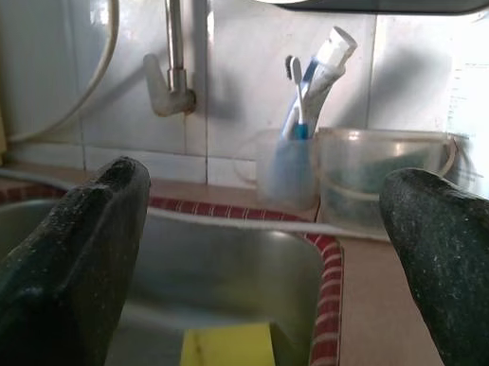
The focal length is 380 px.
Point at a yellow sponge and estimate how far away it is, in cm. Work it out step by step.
Location: (225, 357)
Edges: (181, 356), (273, 356)
Size in the image = 273 − 181 = 92 px
Physical size ≈ 9.3 cm
Depth = focal length × physical size ÷ size in the image = 380 × 9.3 ÷ 92 = 38.4 cm
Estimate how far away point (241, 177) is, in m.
0.483
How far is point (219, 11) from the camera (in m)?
0.445
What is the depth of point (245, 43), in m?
0.445
